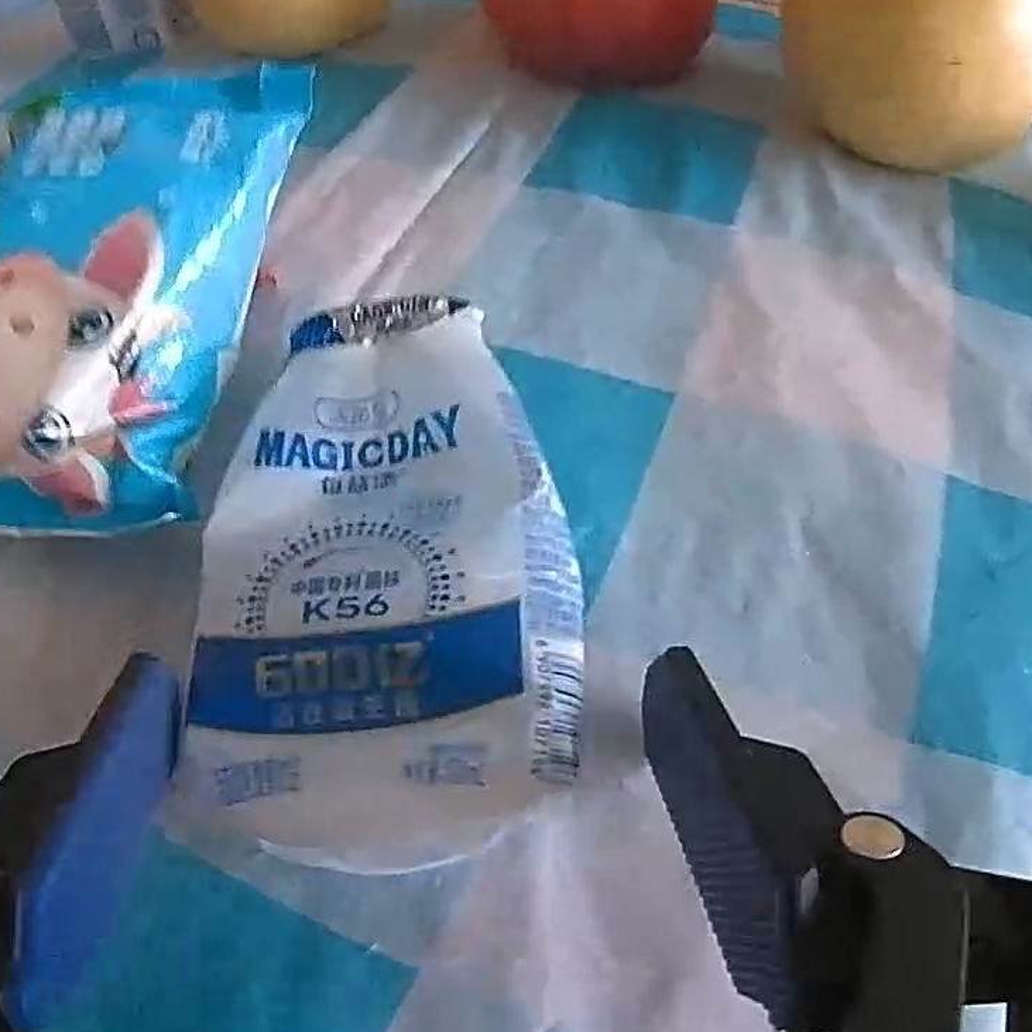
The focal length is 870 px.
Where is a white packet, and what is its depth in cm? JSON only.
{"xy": [386, 688], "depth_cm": 10.8}
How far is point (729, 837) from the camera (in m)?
0.08
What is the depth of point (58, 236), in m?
0.15
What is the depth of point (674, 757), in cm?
10.2
